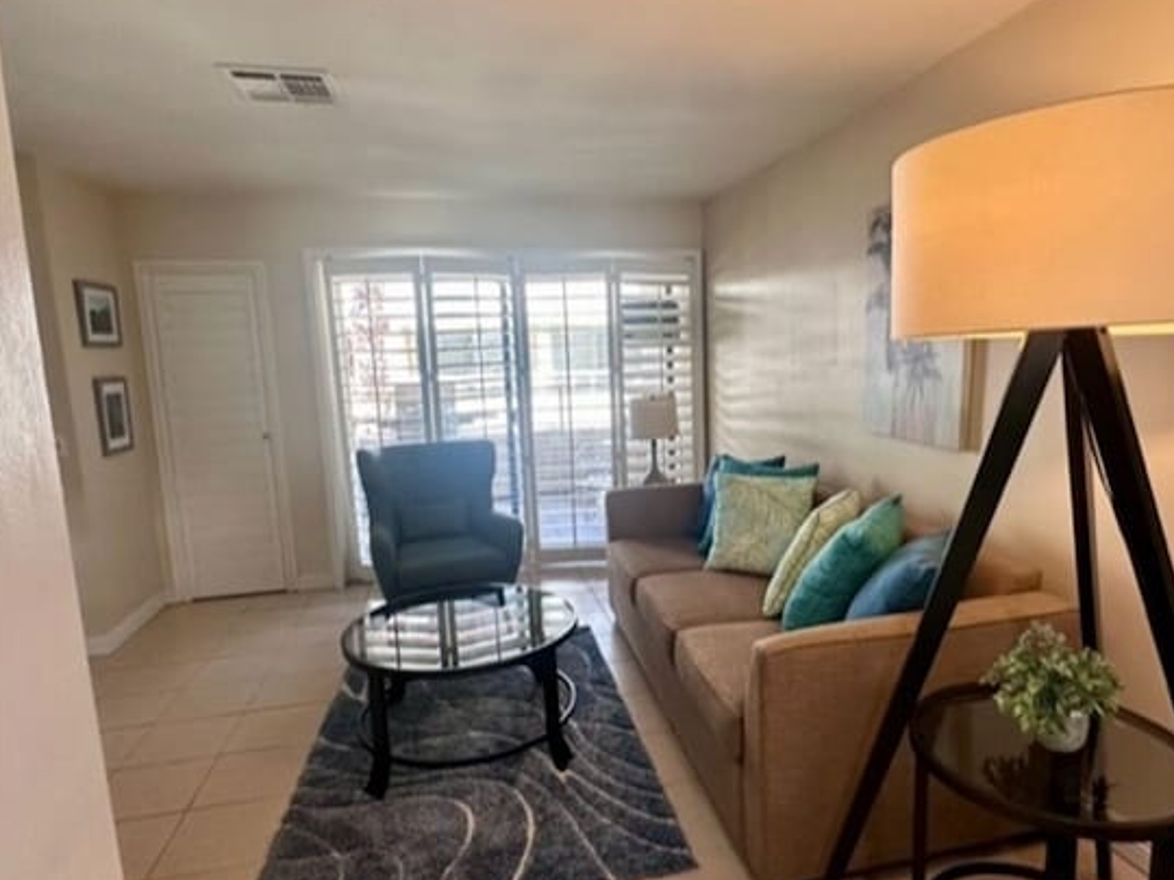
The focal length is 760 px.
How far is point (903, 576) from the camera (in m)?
2.027
